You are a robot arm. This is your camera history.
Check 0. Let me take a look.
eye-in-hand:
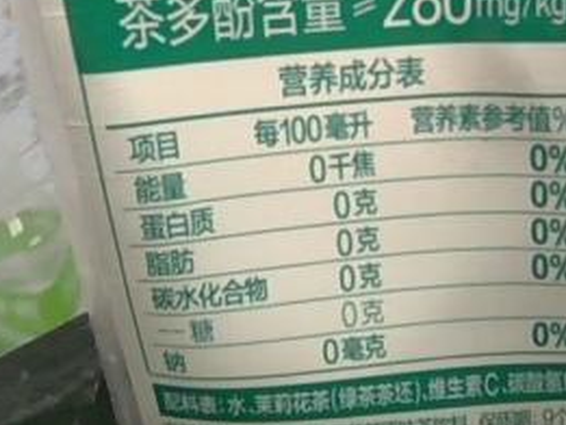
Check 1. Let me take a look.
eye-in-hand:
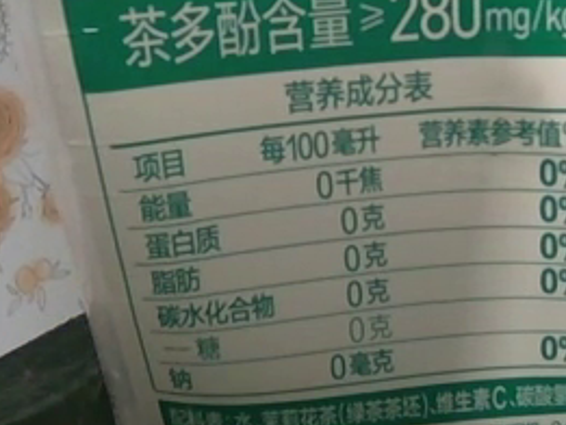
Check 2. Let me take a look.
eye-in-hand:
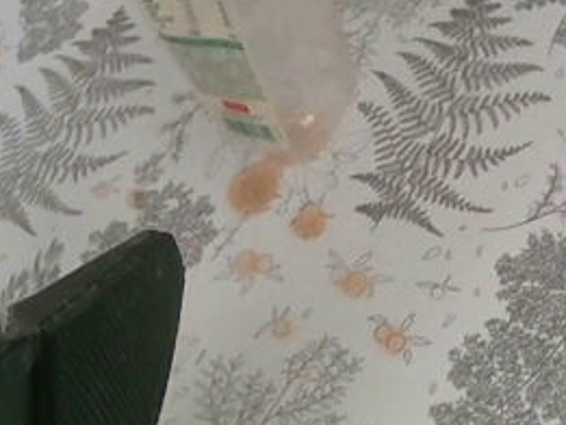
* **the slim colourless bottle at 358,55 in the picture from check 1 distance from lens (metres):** 0.06
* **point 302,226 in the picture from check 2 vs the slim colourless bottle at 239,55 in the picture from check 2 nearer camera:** slim colourless bottle at 239,55 in the picture from check 2
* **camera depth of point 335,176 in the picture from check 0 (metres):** 0.07
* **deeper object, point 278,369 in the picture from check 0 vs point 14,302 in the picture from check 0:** point 14,302 in the picture from check 0
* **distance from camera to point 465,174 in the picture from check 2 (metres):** 0.44
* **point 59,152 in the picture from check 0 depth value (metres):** 0.07
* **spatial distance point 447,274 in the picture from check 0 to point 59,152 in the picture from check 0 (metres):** 0.03
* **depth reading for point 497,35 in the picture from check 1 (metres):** 0.06
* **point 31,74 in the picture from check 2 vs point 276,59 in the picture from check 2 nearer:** point 276,59 in the picture from check 2
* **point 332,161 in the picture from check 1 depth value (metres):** 0.06
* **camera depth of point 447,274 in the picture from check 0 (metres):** 0.07
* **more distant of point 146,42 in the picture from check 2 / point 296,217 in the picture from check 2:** point 146,42 in the picture from check 2
